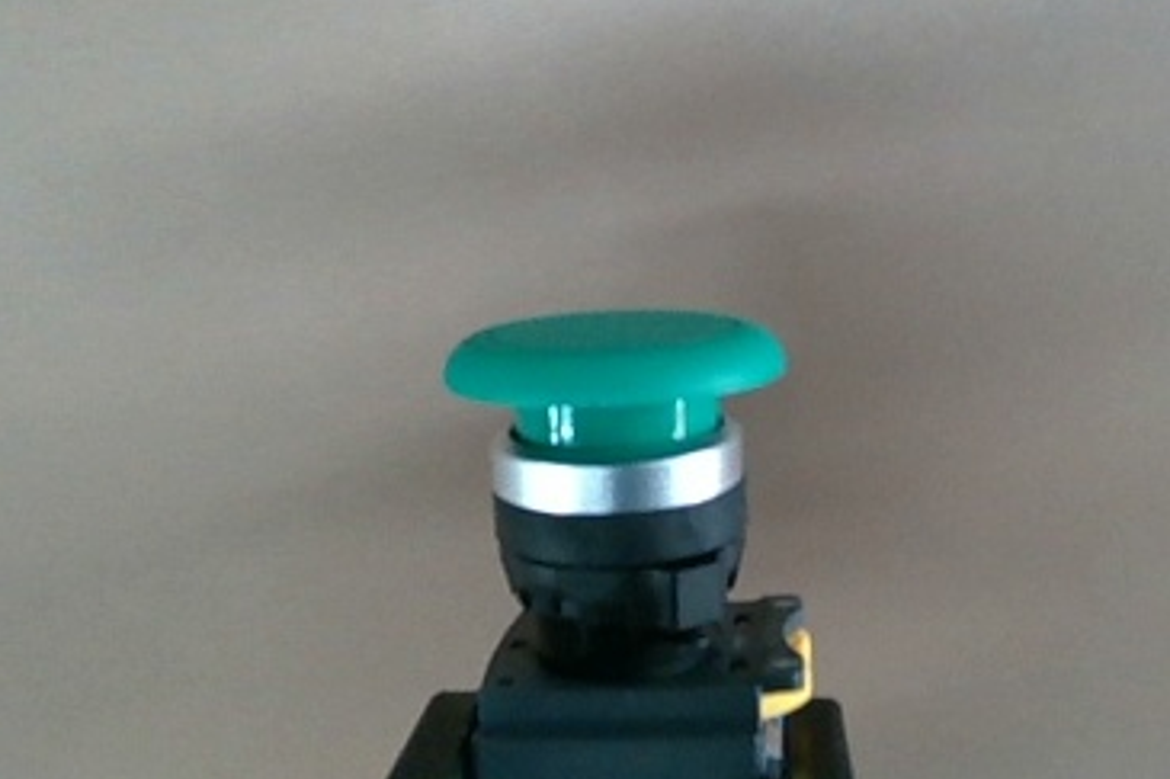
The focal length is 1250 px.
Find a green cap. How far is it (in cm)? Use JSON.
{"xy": [597, 383], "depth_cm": 13.5}
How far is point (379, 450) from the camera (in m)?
0.314
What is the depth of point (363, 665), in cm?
33.0
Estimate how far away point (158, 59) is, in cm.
29.0
